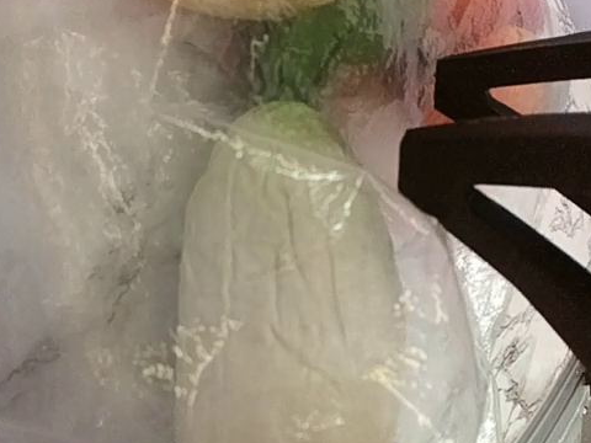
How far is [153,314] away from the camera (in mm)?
106

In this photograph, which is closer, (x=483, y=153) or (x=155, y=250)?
(x=483, y=153)

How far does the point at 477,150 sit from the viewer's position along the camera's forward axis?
0.064m

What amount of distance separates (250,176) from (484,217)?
49 millimetres

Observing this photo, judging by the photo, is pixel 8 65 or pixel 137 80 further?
pixel 137 80

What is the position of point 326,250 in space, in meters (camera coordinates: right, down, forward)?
(0.006, 0.006, 0.084)

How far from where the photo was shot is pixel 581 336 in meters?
0.065

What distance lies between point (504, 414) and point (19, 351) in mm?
251

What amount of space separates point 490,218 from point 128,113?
9.5cm

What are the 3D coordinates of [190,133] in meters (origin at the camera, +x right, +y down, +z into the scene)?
(-0.031, -0.026, 0.118)

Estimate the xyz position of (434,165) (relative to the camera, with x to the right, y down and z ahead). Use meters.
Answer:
(0.025, -0.010, 0.072)

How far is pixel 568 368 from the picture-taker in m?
0.289

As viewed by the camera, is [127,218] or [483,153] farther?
[127,218]

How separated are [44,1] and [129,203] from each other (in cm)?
6.7

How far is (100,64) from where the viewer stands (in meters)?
0.104

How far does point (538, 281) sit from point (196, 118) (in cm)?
10.0

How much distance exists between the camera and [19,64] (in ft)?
0.296

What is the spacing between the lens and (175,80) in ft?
0.385

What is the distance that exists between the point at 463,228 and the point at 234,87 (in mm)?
87

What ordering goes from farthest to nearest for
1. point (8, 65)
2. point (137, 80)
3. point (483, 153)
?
point (137, 80)
point (8, 65)
point (483, 153)

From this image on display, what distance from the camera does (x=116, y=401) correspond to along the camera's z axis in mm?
96

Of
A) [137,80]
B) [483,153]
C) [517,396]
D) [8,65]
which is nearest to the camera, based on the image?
[483,153]

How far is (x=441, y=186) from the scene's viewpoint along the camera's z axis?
0.073m
